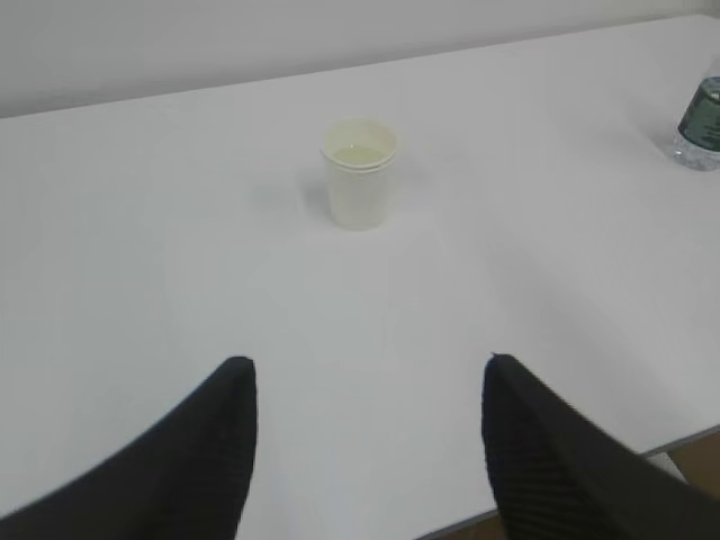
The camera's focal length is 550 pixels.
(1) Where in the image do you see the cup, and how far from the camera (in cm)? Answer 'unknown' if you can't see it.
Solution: column 360, row 174, 45.9 cm
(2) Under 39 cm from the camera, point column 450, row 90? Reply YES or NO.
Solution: NO.
